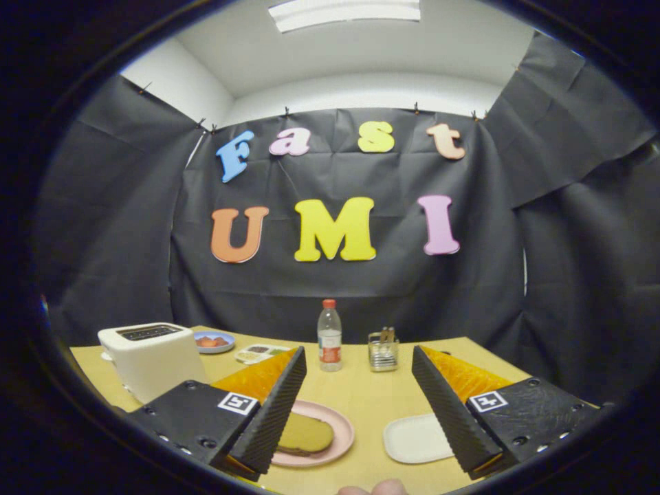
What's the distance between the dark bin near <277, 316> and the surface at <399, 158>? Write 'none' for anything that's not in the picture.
none
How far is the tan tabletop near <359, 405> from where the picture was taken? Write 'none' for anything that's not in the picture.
~323 mm.
